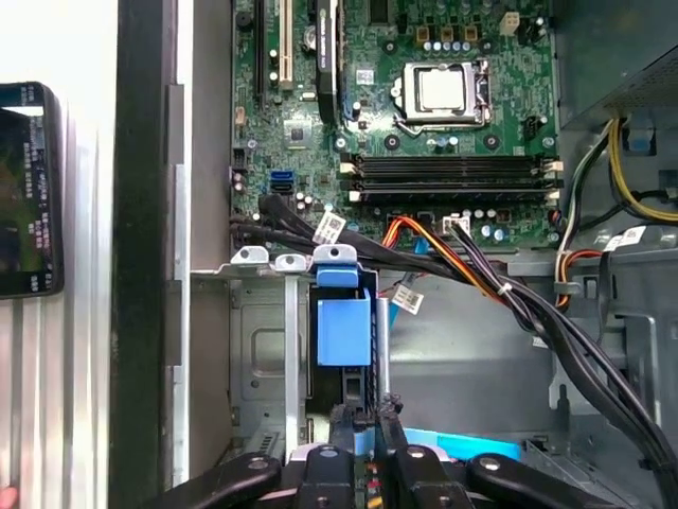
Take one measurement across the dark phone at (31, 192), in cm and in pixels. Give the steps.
True size ≈ 16.5 cm
Edges: (31, 82), (31, 296)
Apparent size = 296 - 82 = 214 px
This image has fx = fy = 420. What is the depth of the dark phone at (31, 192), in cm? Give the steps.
Distance from the camera = focal length * true size / apparent size = 420 * 16.5 / 214 = 32.4 cm
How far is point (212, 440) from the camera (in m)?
0.249
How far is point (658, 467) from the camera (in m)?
0.187
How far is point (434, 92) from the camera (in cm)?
31.4
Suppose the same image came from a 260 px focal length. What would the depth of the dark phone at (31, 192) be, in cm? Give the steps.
Distance from the camera = focal length * true size / apparent size = 260 * 16.5 / 214 = 20.0 cm
